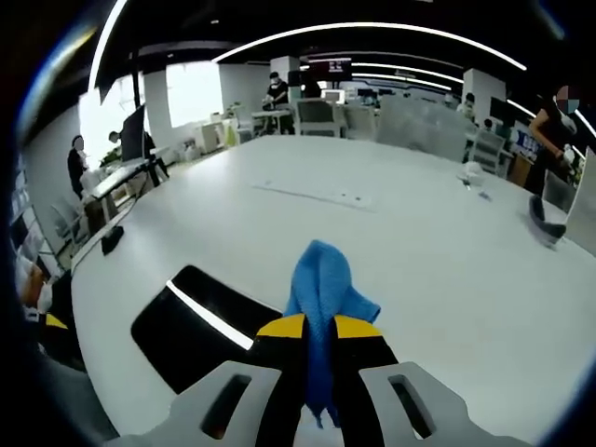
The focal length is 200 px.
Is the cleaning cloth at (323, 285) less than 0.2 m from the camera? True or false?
true
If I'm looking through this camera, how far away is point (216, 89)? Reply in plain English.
The estimated depth of point (216, 89) from the camera is 3.84 m.
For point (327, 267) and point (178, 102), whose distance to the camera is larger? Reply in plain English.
Given point (327, 267) and point (178, 102), the farther one from the lens is point (178, 102).
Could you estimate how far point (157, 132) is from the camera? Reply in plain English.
The camera sees point (157, 132) at a depth of 3.17 m.
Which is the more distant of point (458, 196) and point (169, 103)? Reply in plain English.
Between point (458, 196) and point (169, 103), the object deeper in the scene is point (169, 103).
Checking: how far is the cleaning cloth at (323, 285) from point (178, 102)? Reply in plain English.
distance from the cleaning cloth at (323, 285) to point (178, 102) is roughly 5.40 m
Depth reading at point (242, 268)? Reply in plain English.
The distance between the lens and point (242, 268) is 0.27 m.
